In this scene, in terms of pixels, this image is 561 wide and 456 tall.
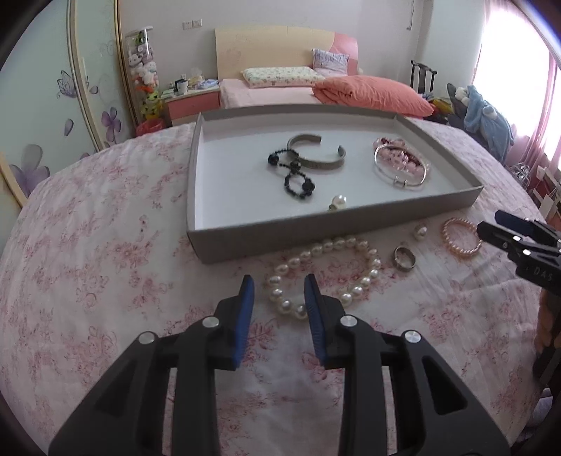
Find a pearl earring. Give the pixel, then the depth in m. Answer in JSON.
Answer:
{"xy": [338, 202], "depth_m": 0.172}

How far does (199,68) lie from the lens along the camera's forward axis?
4.869ft

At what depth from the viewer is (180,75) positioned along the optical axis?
146.3 cm

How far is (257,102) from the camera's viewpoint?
3.905 feet

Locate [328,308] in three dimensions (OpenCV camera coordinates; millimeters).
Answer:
(21, 35, 88)

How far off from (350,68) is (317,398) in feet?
8.46

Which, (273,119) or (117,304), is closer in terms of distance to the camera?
(117,304)

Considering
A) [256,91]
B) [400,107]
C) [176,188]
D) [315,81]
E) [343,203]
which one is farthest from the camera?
[315,81]

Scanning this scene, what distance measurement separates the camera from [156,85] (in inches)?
53.16

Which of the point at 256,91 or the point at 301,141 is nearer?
the point at 301,141

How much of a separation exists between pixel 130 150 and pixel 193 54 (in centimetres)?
191.9

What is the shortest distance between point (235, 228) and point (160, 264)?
0.232 ft

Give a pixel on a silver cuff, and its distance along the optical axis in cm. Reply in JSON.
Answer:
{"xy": [318, 154], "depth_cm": 23.5}

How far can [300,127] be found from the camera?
274 mm

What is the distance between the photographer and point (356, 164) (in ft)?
0.75

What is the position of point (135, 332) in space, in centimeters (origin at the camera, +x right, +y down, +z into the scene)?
(-9.3, 6.7, 10.4)

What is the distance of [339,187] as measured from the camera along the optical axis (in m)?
0.20

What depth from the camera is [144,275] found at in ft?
0.43

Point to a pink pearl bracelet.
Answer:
[461, 237]

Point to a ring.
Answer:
[404, 257]

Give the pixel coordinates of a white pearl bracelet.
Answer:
(323, 277)

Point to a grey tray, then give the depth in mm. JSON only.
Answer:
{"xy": [246, 234], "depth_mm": 126}

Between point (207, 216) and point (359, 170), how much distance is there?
16.5cm
